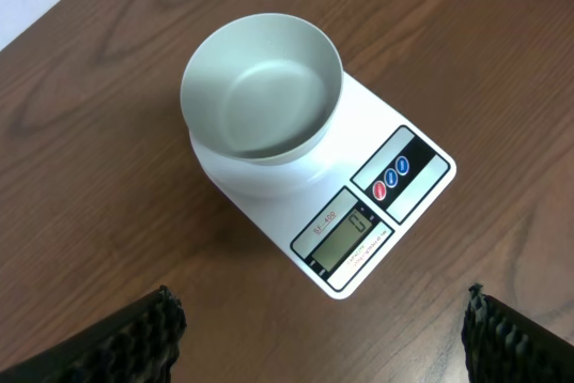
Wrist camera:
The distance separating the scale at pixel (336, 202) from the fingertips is 0.192 metres.
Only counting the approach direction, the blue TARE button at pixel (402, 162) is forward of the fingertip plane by 0.202 metres.
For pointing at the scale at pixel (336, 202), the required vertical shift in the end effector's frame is down.
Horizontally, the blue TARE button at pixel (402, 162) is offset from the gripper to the right.
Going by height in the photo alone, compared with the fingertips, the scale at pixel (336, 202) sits higher.
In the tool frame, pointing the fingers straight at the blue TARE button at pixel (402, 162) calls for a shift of 0.064 metres to the right and 0.035 metres down.
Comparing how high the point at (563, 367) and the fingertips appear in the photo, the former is lower.
